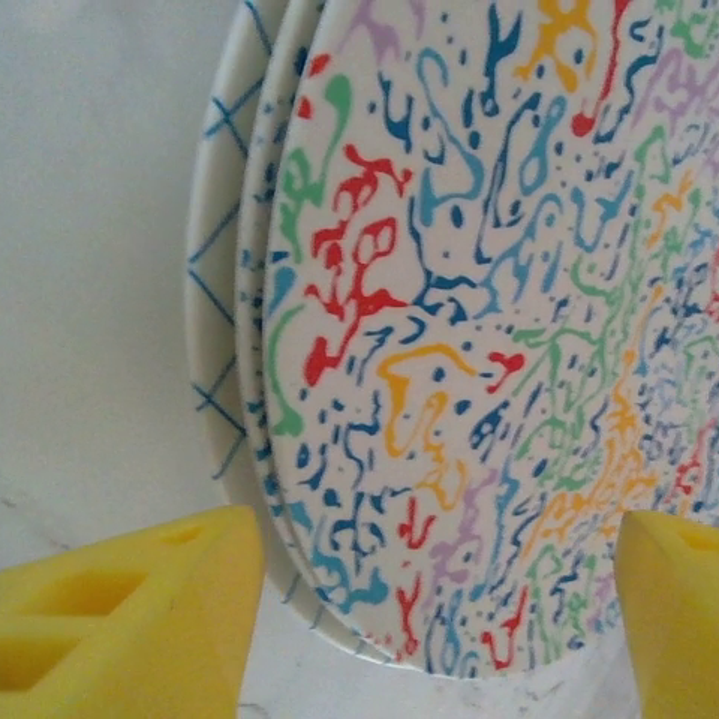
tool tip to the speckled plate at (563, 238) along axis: 6.4 centimeters
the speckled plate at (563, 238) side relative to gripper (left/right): right
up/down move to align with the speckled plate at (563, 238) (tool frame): 2.9 centimeters up
